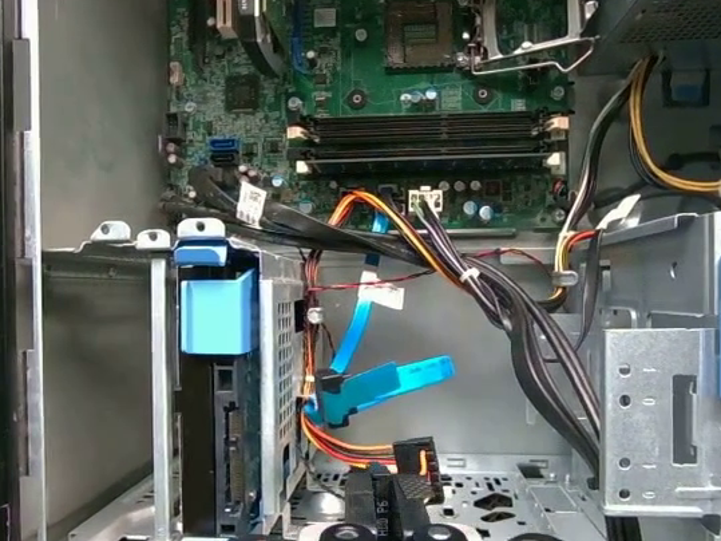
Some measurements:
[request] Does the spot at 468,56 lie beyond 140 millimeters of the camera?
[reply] Yes
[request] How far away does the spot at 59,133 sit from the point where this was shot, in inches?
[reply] About 9.2 inches
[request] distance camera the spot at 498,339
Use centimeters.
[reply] About 33.3 centimeters
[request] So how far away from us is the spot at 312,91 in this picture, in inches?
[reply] About 13.0 inches
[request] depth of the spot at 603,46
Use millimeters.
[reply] About 289 millimeters
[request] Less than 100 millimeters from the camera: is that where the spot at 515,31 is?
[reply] No
